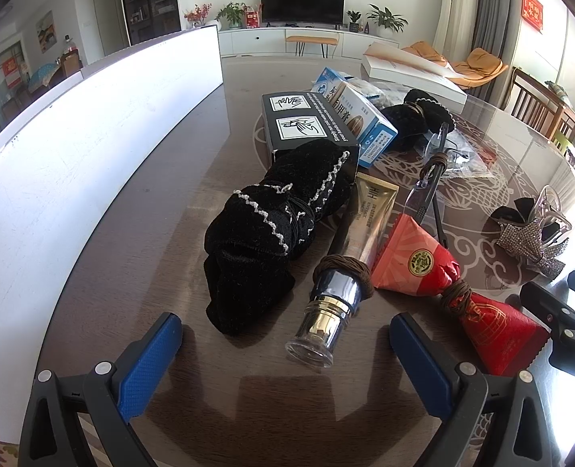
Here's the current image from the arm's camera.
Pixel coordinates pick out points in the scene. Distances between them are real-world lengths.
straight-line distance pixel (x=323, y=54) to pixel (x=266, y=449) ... 289.4 centimetres.
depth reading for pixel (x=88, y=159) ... 12.9 centimetres.
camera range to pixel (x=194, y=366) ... 10.0 centimetres.
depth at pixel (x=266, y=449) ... 7.7 centimetres.
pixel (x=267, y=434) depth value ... 8.2 centimetres.
